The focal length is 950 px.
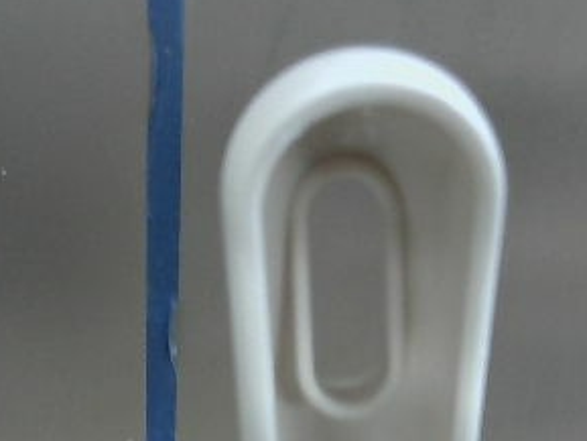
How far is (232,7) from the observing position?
26.9 centimetres

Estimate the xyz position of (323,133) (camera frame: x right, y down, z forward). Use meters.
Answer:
(0.004, -0.012, 0.137)

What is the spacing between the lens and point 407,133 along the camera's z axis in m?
0.143

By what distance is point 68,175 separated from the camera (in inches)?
11.01

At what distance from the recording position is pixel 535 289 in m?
0.300

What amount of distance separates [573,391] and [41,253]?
17.7 centimetres

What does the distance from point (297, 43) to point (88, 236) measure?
84 millimetres

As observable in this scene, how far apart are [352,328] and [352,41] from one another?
3.45 inches

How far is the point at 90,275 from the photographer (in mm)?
289

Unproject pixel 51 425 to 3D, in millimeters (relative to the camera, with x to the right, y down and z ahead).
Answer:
(-79, 67, 304)

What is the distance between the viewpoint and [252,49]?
10.74 inches

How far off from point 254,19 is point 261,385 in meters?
0.169

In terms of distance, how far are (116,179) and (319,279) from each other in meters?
0.068

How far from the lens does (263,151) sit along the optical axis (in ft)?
0.384

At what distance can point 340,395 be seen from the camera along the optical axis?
15.5 cm

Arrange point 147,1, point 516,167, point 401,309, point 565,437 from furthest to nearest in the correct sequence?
point 565,437
point 516,167
point 147,1
point 401,309

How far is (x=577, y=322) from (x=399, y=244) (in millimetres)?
171

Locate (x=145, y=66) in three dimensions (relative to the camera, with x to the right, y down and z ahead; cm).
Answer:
(-4.2, -4.3, 27.2)

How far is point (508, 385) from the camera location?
12.19 inches

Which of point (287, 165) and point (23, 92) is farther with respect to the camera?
point (23, 92)

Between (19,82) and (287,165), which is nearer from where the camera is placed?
(287,165)

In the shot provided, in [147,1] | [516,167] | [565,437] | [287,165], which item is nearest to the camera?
[287,165]
